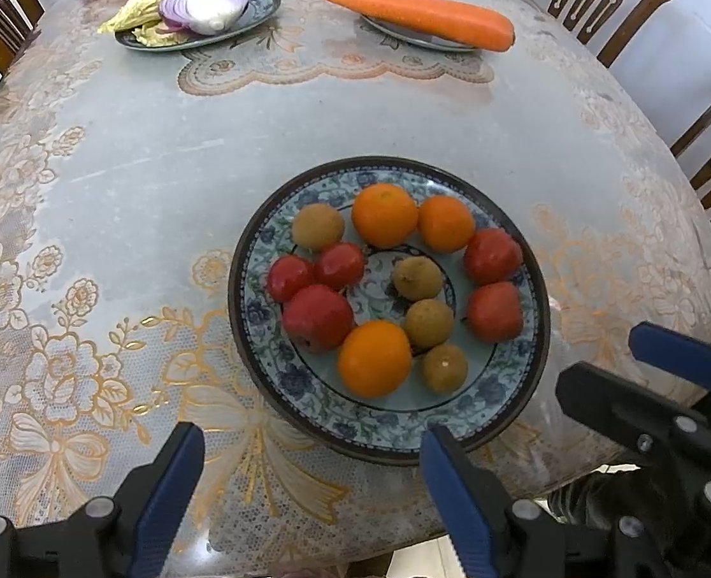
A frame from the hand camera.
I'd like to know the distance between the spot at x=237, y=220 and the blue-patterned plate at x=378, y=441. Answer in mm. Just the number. 151
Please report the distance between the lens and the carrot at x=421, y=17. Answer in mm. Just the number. 301
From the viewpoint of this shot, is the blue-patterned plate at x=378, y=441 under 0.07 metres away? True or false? False.
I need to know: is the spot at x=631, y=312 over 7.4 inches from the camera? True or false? True.
